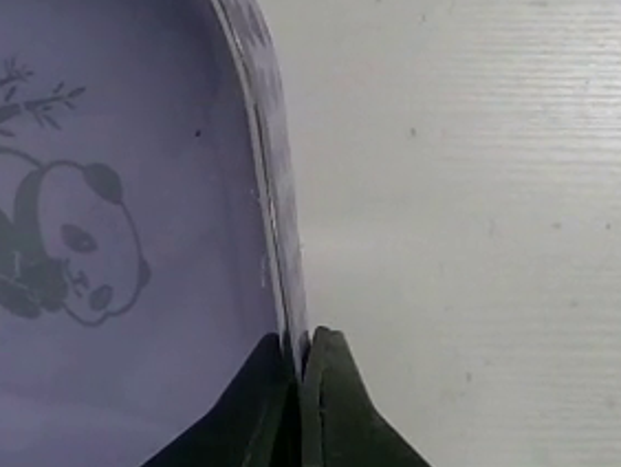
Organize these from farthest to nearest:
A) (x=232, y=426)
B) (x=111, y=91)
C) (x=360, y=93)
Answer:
(x=360, y=93), (x=111, y=91), (x=232, y=426)

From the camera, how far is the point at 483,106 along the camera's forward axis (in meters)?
0.32

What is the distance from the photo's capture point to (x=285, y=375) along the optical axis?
12.0cm

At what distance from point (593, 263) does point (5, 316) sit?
0.20m

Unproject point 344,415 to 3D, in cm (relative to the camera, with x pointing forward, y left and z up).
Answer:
(10.3, -0.4, -2.1)

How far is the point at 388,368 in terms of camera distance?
0.32 meters

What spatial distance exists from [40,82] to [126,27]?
0.85 inches

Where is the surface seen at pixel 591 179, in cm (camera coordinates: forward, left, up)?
(30.8, -10.0, 1.9)

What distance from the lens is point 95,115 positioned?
0.567ft

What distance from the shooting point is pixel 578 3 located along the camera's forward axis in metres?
0.31

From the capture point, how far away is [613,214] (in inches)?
12.01

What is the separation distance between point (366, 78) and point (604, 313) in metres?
0.12

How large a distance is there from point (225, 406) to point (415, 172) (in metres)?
0.23

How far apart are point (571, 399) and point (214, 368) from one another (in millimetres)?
169

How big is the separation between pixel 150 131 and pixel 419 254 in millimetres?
170

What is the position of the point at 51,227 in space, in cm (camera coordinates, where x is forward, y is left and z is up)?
(18.2, 5.4, 0.1)

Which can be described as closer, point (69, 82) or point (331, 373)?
point (331, 373)

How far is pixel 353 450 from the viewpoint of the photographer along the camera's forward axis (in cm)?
9.1

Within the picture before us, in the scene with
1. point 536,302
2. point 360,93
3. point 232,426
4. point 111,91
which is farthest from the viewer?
point 360,93

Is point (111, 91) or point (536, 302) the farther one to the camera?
point (536, 302)

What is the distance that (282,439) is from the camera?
99mm

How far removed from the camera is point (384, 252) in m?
0.33
